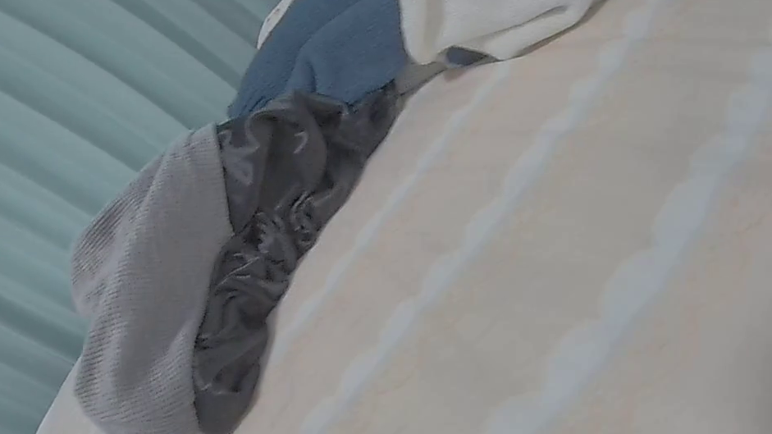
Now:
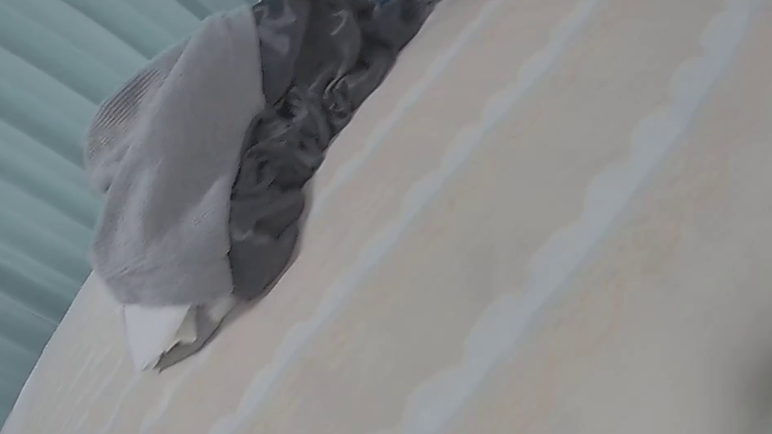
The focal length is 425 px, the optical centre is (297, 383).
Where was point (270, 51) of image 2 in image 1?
[234, 180]
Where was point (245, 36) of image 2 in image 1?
[209, 167]
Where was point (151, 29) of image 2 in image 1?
[153, 74]
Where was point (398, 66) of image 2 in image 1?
[364, 181]
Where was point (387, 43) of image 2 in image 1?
[354, 153]
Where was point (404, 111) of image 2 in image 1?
[361, 251]
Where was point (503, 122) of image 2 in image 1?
[439, 305]
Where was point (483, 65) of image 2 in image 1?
[435, 211]
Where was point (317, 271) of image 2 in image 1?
[271, 428]
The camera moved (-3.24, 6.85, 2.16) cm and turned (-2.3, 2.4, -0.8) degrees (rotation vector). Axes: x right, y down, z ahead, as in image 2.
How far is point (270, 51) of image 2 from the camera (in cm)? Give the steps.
In image 1: (234, 180)
Lens distortion: too large to triangulate
Estimated depth ≈ 22.8 cm
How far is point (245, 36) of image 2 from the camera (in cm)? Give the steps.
In image 1: (209, 167)
Lens distortion: too large to triangulate
Estimated depth ≈ 21.8 cm
